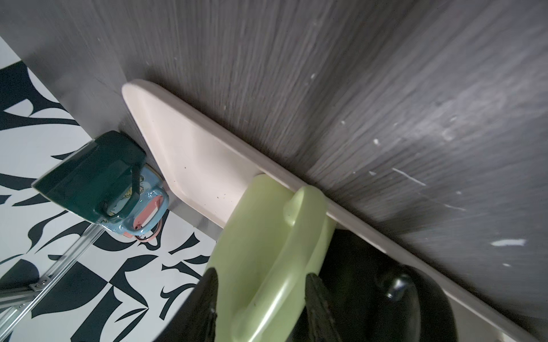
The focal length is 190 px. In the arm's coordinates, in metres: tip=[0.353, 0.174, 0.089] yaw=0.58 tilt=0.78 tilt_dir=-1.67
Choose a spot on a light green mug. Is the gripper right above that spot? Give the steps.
Light green mug: at (267, 216)
Where the gripper would land: (260, 279)
Gap right in the image ~ -0.015 m (measured parallel to the ground, though from here the point appears right of the landing spot)
Gap up in the image ~ -0.019 m (measured parallel to the ground, though from here the point appears above the landing spot)
Image right, in the arm's axes = (cos(yaw), sin(yaw)) = (cos(0.58), sin(0.58)) = (0.836, 0.548)
Image up, in the arm's axes = (-sin(yaw), cos(yaw)) = (-0.548, 0.836)
Move = gap right * image right + gap up * image up = -0.015 * (0.836, 0.548) + (-0.019) * (-0.548, 0.836) = (-0.002, -0.024) m
Goal = tip + move = (0.353, 0.174) + (-0.002, -0.024) = (0.351, 0.150) m
Distance to move = sqrt((-0.002)**2 + (-0.024)**2) = 0.024 m
Lined up (within 0.02 m)? 0.024 >= 0.02, so no
